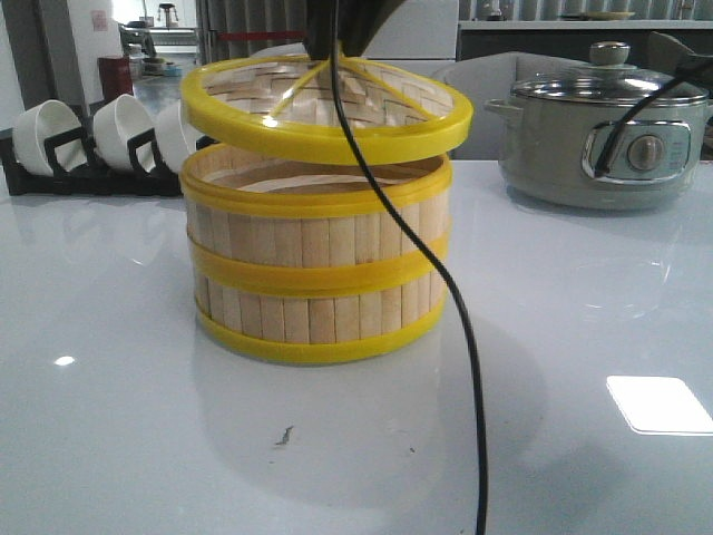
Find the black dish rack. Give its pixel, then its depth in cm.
(71, 169), 84.5 cm
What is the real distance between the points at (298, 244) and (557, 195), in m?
0.434
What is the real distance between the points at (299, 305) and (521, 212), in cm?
42.7
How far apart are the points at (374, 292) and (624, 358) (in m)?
0.196
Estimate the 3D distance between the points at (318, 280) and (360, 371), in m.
0.078
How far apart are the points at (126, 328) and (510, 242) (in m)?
0.408
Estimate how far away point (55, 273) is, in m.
0.553
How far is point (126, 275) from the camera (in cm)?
55.1
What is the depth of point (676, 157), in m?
0.639
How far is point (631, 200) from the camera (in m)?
0.654
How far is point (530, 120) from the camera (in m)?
0.688
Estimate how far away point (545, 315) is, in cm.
47.1
